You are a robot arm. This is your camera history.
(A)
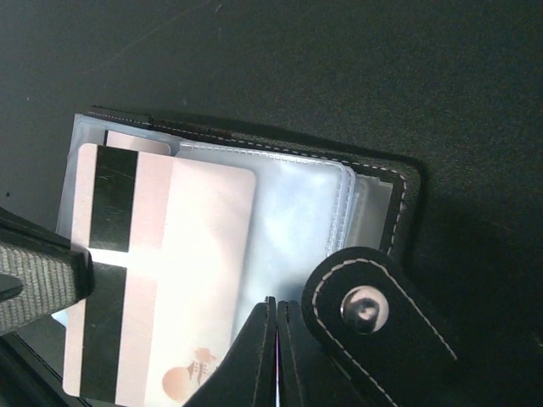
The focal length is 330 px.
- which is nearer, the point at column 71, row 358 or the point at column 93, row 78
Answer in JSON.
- {"result": "point at column 71, row 358"}
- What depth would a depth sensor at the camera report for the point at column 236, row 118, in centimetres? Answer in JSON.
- {"result_cm": 11.8}
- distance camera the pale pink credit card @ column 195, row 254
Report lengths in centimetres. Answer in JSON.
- {"result_cm": 10.0}
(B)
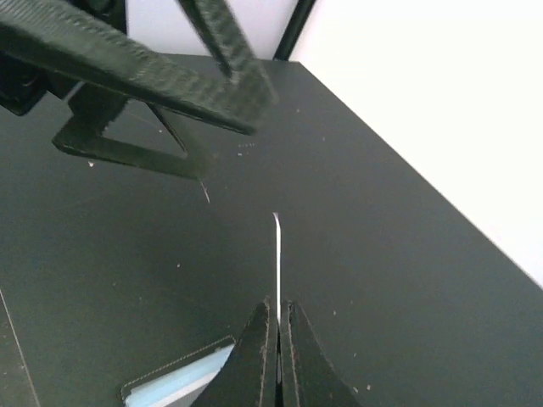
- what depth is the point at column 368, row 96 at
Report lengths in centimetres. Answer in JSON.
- {"result_cm": 75.3}
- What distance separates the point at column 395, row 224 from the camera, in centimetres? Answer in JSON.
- {"result_cm": 53.4}
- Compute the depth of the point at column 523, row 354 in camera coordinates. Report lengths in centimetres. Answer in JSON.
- {"result_cm": 44.8}
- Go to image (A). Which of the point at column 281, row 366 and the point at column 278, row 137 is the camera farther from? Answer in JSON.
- {"result": "point at column 278, row 137"}
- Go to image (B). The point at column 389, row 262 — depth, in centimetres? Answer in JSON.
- {"result_cm": 46.4}
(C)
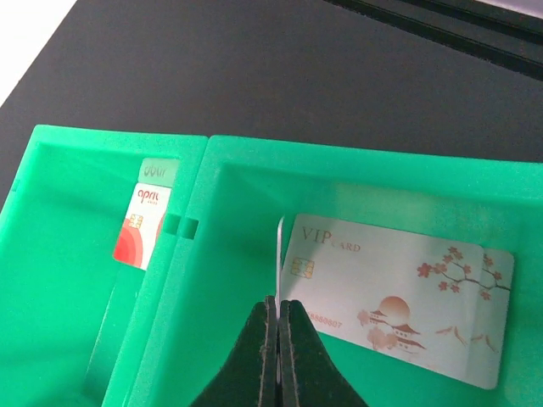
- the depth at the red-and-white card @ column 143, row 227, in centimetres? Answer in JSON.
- {"result_cm": 21.7}
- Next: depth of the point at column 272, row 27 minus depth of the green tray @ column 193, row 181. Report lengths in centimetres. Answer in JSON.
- {"result_cm": 11.5}
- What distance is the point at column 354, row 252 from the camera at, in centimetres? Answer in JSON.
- {"result_cm": 15.9}
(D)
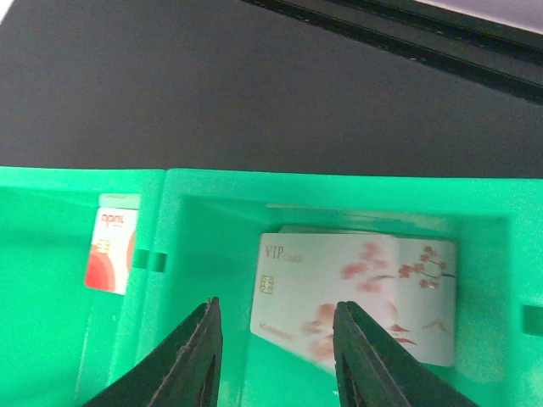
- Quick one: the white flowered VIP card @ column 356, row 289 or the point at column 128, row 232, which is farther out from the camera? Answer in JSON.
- {"result": "point at column 128, row 232"}
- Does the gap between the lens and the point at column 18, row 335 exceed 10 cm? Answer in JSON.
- {"result": true}
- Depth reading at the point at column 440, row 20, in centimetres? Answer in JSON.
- {"result_cm": 18.6}
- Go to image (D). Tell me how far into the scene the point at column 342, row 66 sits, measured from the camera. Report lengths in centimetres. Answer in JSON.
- {"result_cm": 19.5}
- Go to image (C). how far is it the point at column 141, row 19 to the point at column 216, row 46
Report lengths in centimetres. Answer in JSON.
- {"result_cm": 11.0}
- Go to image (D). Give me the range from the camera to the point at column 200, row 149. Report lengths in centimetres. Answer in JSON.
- {"result_cm": 22.2}
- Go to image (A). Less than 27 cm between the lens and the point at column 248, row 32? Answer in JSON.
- {"result": true}
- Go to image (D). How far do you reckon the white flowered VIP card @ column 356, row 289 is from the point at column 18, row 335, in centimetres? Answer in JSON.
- {"result_cm": 18.9}
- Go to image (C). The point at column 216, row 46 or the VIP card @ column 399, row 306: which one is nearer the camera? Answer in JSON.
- {"result": "VIP card @ column 399, row 306"}
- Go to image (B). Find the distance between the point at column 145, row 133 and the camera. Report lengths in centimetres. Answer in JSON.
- {"result_cm": 44.3}
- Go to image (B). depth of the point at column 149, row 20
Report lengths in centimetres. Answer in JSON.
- {"result_cm": 60.2}
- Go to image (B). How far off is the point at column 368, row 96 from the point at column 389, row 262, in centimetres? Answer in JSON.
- {"result_cm": 44.1}
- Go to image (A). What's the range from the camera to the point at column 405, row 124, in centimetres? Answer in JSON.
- {"result_cm": 8.9}
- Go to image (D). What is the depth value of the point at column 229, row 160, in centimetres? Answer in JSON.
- {"result_cm": 21.2}
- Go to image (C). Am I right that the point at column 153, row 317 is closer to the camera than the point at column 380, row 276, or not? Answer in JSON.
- {"result": true}
